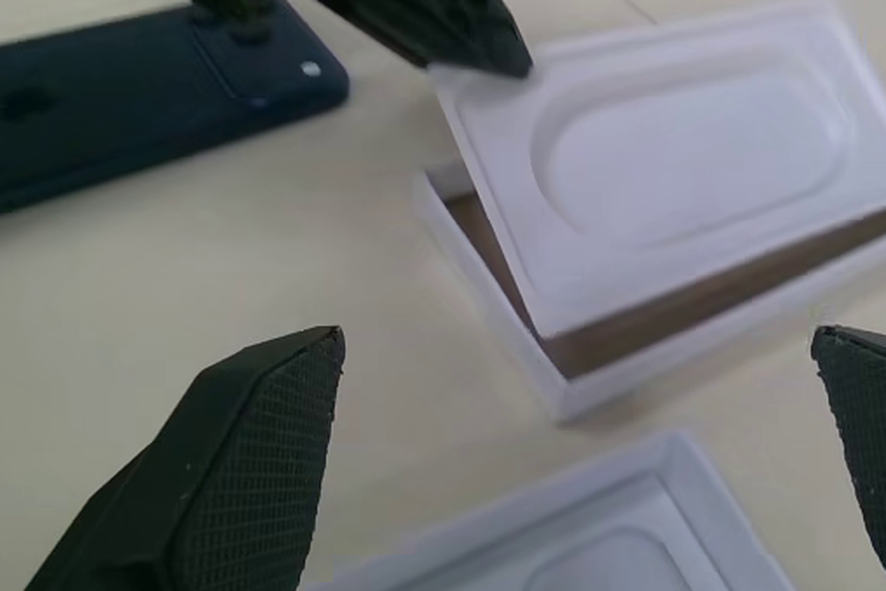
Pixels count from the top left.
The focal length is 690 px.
Left or right: in which direction does the lid need to move to be horizontally centred, with the camera kept still?
Left.
Would a finger opening of 3 cm be too small for the lid?
Yep.
